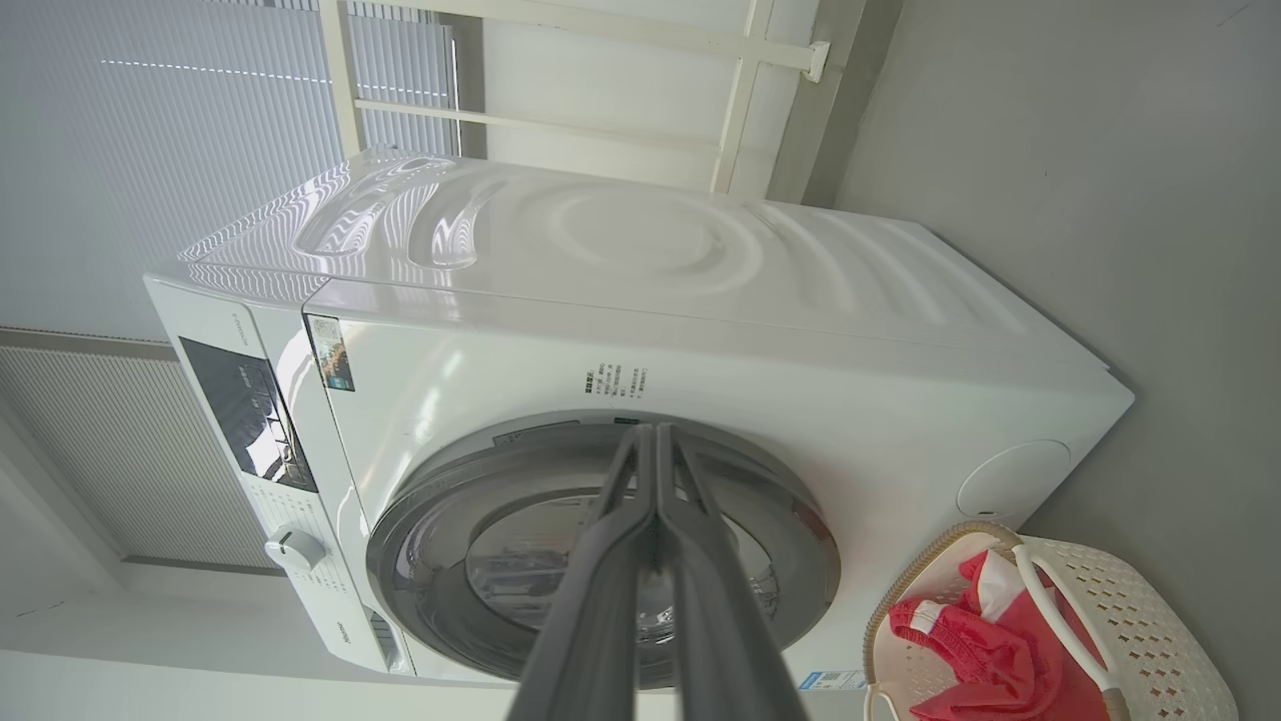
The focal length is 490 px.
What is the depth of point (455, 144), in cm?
125.3
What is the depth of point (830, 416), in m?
0.428
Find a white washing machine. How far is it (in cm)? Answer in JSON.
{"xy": [700, 329], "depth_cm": 41.3}
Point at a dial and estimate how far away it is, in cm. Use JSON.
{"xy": [292, 550], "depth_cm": 51.3}
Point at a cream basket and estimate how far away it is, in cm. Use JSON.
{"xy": [1140, 641], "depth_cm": 32.7}
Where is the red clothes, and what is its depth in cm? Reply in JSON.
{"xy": [977, 652], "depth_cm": 45.3}
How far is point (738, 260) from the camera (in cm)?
54.7
